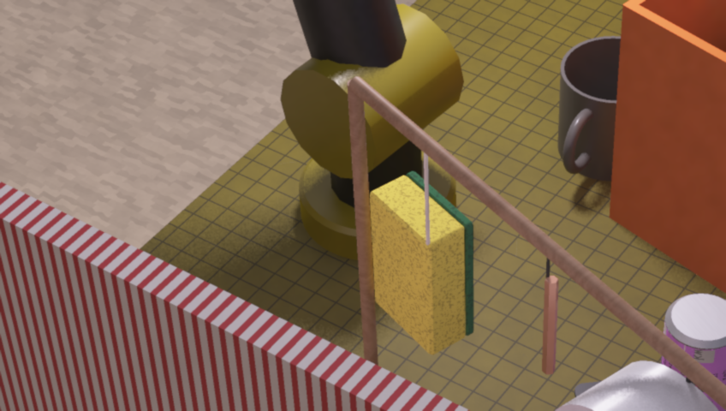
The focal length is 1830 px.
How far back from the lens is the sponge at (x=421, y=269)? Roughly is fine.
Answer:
4 feet
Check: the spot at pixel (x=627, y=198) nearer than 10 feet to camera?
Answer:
yes
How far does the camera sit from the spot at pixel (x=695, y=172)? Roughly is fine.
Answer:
5 feet
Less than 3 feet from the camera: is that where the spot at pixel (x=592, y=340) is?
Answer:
no
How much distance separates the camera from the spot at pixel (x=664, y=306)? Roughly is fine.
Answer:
5 feet
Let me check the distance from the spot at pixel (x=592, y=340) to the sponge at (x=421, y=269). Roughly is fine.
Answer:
1 foot
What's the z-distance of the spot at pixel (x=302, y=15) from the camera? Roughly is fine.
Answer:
5 feet
